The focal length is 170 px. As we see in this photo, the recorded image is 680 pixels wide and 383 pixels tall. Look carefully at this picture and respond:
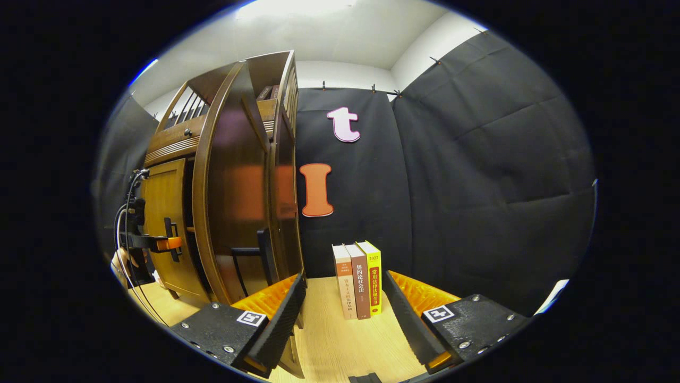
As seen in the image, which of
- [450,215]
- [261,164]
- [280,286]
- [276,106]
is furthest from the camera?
[450,215]

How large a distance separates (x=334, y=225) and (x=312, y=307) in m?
0.520

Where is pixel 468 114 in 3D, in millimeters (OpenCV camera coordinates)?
(594, -429, 543)

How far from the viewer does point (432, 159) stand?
0.835m

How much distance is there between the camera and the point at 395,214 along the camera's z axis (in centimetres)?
97.5

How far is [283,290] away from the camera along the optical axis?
110mm

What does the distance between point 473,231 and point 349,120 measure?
3.297ft

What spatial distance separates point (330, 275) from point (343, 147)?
2.852 feet

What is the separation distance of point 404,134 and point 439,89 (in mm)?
444

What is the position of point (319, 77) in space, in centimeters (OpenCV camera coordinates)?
(-28.2, -171.0, 167.0)

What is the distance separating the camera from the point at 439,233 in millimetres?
781

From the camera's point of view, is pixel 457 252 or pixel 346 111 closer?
pixel 457 252

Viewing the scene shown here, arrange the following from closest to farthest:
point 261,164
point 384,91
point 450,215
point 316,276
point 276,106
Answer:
point 261,164 < point 276,106 < point 450,215 < point 316,276 < point 384,91

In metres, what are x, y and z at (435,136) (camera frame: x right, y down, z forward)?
(0.527, -0.370, 0.795)

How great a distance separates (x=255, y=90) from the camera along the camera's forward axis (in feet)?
2.194

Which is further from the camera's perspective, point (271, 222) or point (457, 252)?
point (457, 252)

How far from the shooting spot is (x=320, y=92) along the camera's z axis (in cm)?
101.7

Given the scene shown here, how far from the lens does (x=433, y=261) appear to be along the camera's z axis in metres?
0.793

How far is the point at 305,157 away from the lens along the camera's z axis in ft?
3.108

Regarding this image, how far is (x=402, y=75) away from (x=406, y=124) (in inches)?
58.25

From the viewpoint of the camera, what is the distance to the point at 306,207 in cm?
92.6

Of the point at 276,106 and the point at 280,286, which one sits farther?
the point at 276,106

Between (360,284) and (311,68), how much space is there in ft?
8.636
